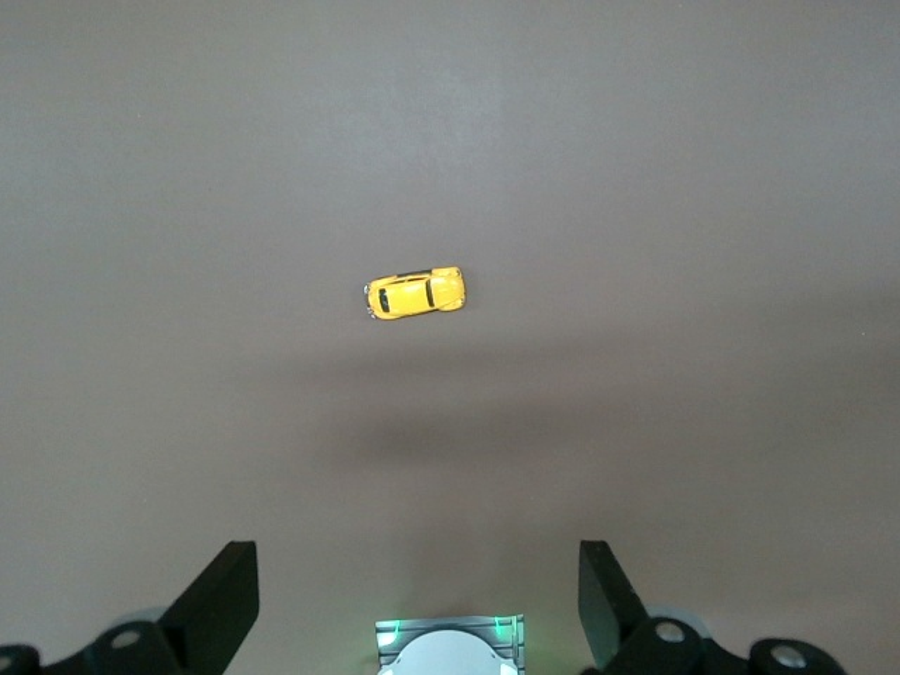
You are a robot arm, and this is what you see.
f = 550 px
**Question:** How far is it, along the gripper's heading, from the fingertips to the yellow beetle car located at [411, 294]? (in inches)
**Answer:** Around 16.8 in to go.

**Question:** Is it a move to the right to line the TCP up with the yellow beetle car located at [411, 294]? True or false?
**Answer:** False.

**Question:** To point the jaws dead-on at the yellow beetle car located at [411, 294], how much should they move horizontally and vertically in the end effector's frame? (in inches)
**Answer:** Go 1.4 in to the left and 3.0 in up.

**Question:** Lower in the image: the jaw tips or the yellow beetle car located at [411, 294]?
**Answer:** In the image, the jaw tips appear lower than the yellow beetle car located at [411, 294].

